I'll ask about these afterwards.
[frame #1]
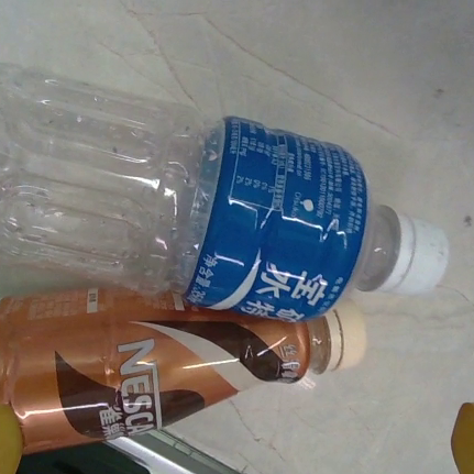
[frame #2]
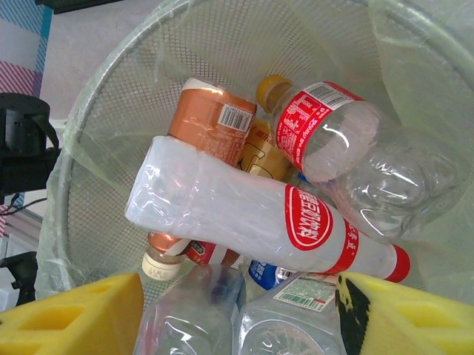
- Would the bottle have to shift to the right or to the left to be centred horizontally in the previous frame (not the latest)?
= right
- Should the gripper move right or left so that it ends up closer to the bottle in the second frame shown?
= right
